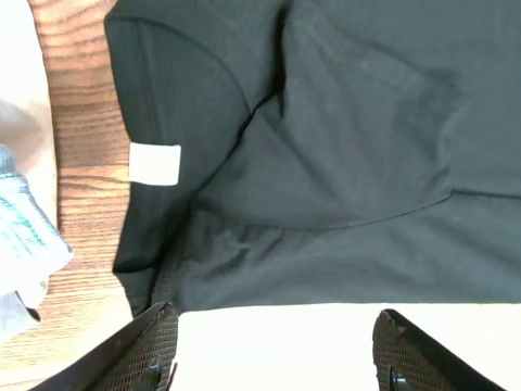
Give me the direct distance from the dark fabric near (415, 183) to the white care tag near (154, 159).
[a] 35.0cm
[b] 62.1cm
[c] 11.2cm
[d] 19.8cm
d
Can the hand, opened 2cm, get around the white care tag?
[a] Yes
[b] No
b
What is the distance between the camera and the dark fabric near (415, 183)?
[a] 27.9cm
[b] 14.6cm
a
